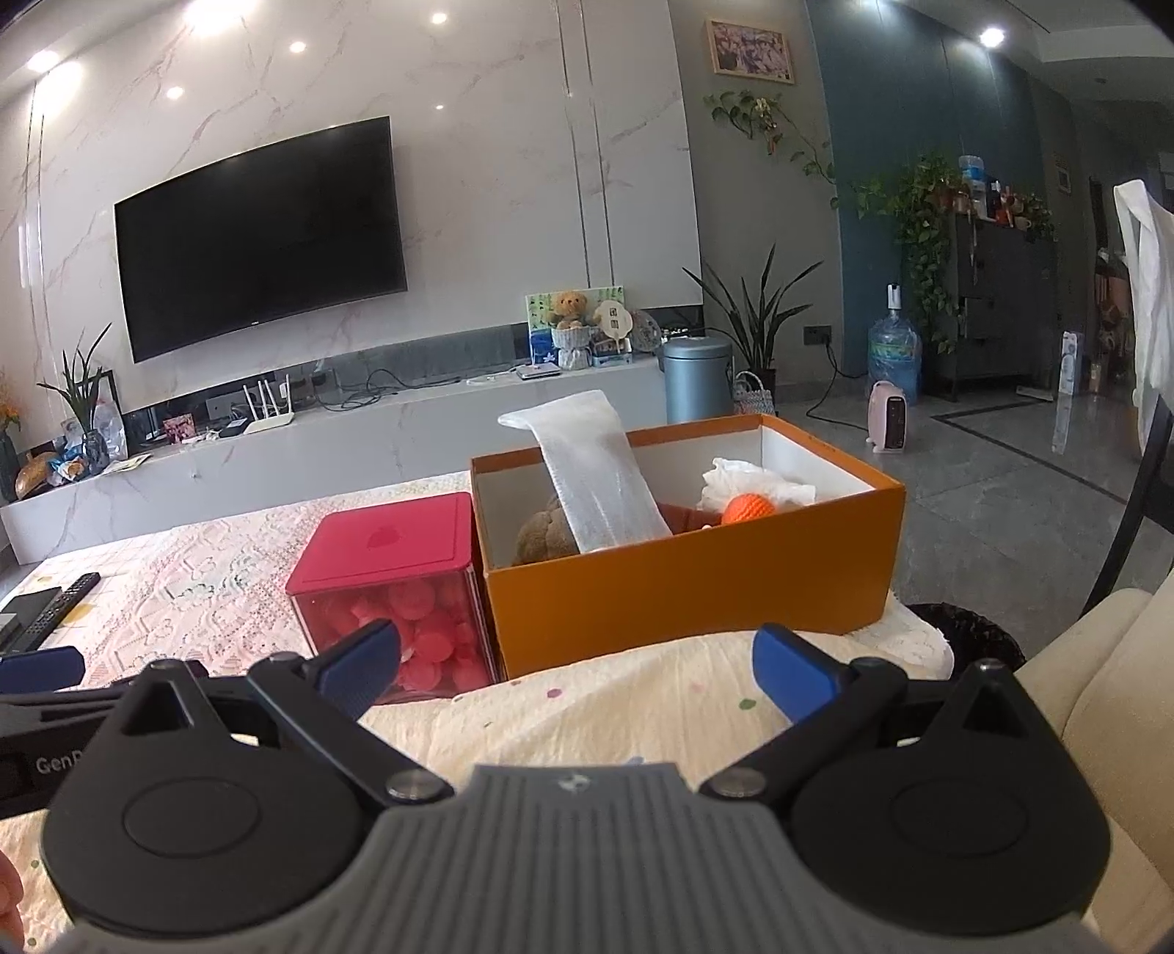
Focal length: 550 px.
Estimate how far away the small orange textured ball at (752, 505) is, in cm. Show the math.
True size ~ 3.3 cm
Edge pixels: (723, 511), (770, 502)
Size in the image = sqrt((770 - 723)**2 + (511 - 502)**2) = 48 px
Distance from the camera = focal length * true size / size in the image = 550 * 3.3 / 48 = 37.8 cm
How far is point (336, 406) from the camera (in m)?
1.86
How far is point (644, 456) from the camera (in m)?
0.51
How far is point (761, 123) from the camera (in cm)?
191.0
